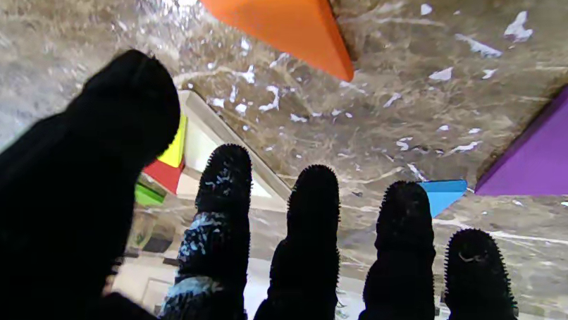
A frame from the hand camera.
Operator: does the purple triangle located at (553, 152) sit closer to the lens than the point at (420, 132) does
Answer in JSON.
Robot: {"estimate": true}
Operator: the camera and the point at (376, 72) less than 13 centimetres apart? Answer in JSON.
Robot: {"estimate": false}
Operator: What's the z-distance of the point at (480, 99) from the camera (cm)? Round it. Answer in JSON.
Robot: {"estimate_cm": 17}
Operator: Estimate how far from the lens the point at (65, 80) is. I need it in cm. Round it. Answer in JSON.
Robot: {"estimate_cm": 27}
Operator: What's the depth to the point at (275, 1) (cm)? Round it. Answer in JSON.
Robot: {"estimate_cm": 14}
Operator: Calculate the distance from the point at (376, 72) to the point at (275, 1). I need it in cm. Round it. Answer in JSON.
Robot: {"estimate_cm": 6}
